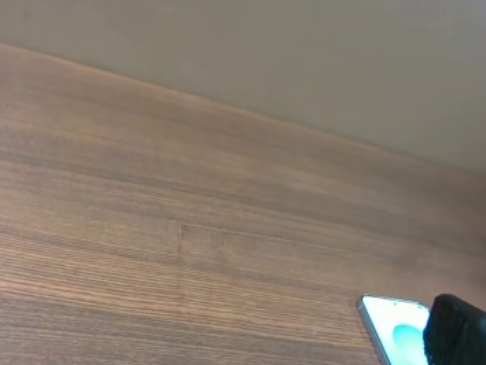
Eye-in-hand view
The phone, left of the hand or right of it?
right
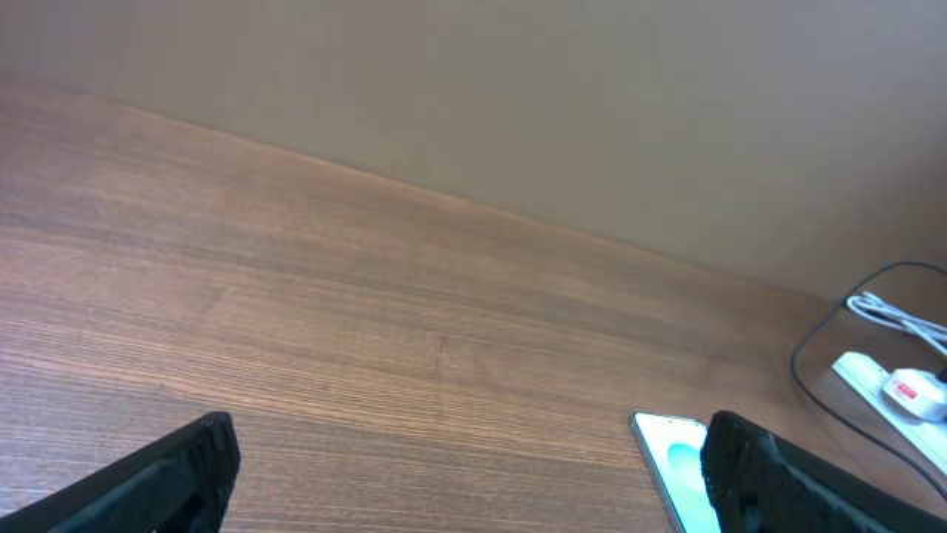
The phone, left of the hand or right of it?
right
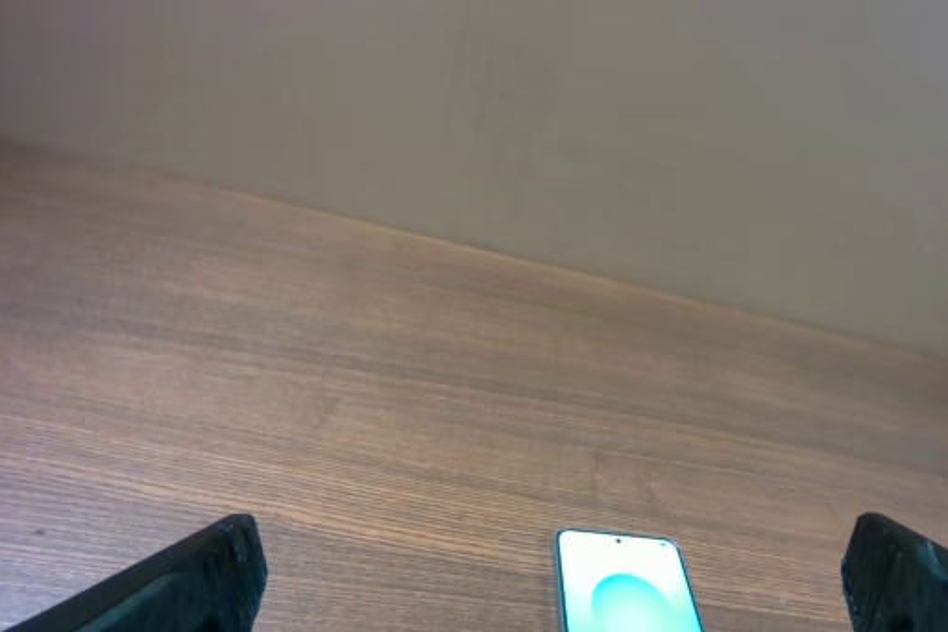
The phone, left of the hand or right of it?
right
